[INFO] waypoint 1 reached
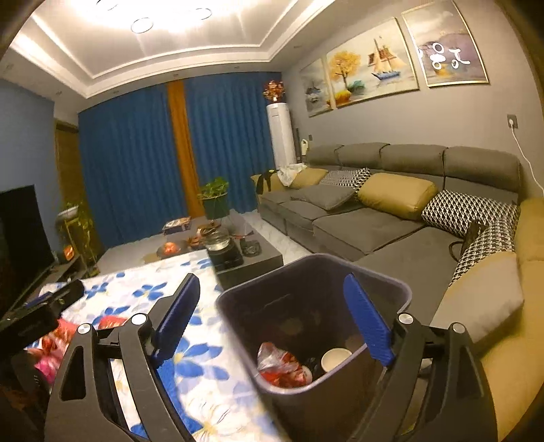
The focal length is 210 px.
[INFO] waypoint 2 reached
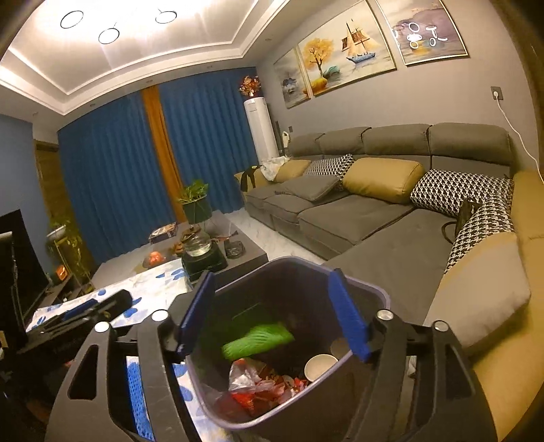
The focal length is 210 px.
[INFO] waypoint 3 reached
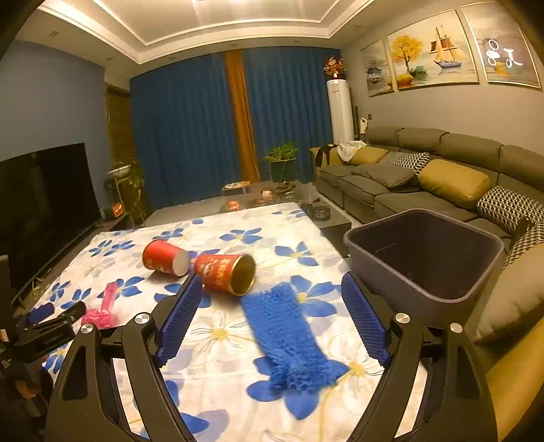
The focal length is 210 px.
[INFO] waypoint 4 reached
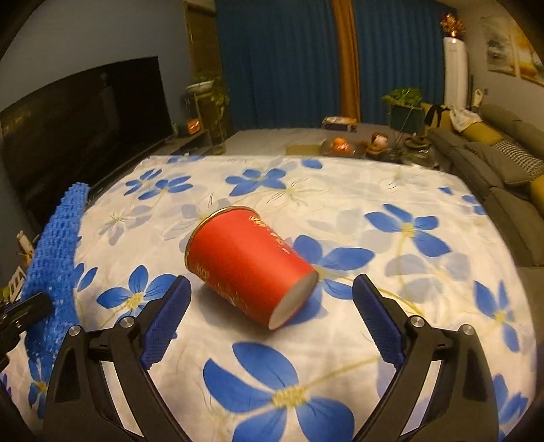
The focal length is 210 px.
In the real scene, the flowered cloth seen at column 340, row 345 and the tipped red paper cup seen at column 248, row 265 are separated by 3 inches, point to point.
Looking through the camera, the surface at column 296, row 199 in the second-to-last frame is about 40 inches away.
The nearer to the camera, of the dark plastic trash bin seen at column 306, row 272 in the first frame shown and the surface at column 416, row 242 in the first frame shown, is the dark plastic trash bin seen at column 306, row 272 in the first frame shown.
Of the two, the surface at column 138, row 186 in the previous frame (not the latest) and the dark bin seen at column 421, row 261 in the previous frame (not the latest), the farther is the surface at column 138, row 186 in the previous frame (not the latest).
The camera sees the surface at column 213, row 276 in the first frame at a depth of 20 inches.
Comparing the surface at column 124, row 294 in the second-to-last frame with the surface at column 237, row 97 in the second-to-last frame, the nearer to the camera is the surface at column 124, row 294 in the second-to-last frame.
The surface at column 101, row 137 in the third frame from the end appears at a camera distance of 89 inches.
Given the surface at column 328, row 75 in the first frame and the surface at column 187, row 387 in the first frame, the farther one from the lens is the surface at column 328, row 75 in the first frame.
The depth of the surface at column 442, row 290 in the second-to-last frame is 13 inches.
